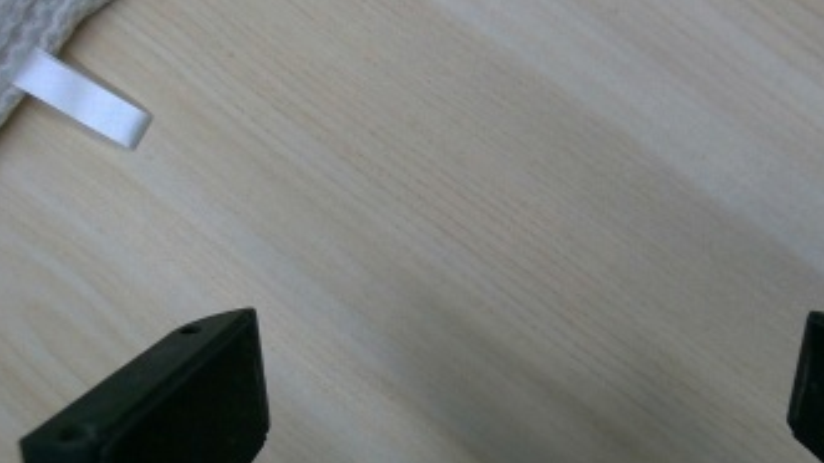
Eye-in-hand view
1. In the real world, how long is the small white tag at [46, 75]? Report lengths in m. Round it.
0.03 m, roughly.
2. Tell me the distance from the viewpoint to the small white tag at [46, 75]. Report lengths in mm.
Its depth is about 136 mm.
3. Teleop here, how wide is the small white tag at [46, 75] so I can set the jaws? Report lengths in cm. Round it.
Roughly 1 cm.
